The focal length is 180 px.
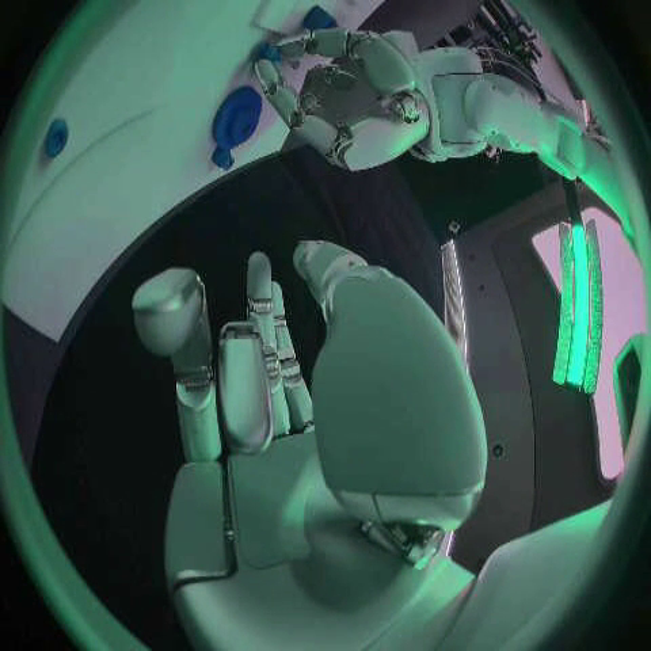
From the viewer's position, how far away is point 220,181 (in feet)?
0.616

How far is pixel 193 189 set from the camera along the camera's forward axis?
0.503 feet

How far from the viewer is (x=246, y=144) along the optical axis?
181 mm

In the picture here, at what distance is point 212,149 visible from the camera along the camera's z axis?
137 mm

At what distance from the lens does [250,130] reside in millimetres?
143

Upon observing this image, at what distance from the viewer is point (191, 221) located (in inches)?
6.52

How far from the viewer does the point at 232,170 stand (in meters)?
0.199

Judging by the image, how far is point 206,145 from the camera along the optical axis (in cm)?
12.6
